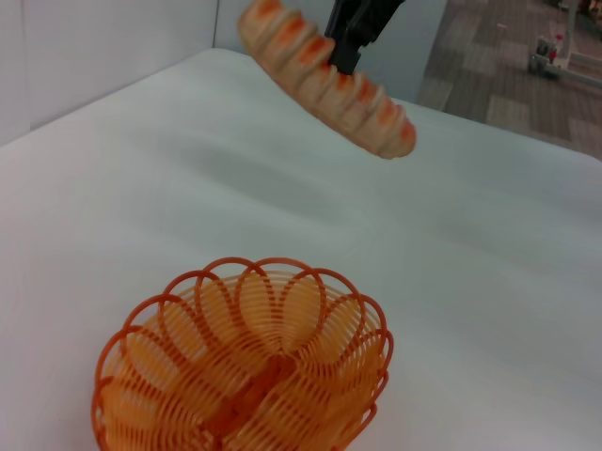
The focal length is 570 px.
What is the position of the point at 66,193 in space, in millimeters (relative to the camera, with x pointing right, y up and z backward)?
(-193, 30, -487)

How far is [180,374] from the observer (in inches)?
13.13

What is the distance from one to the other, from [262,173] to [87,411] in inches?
12.36

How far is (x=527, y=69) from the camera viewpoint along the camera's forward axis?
3428 millimetres

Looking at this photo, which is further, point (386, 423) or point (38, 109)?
point (38, 109)

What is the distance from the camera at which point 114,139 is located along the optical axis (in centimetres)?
58.0

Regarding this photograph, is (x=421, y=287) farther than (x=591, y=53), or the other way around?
(x=591, y=53)

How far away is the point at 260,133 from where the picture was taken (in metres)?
0.655

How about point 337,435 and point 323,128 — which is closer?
point 337,435

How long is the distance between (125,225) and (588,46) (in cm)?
429.0

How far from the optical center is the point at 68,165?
0.523 metres

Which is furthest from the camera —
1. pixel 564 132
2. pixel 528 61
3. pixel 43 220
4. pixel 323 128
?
pixel 528 61

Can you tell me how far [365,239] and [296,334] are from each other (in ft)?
0.558

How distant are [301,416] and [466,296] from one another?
0.204 meters

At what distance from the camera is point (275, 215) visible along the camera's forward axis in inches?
20.30

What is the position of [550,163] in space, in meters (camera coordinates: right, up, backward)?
(0.325, 0.083, -0.735)

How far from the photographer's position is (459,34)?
12.699 feet

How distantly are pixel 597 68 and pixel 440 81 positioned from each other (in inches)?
52.58

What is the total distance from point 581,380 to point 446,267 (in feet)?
0.443

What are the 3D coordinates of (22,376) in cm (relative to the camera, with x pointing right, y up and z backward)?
(-15.5, -8.4, -32.8)

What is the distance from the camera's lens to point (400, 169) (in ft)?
2.110

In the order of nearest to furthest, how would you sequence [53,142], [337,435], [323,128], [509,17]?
1. [337,435]
2. [53,142]
3. [323,128]
4. [509,17]

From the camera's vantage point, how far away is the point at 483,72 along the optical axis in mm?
3207
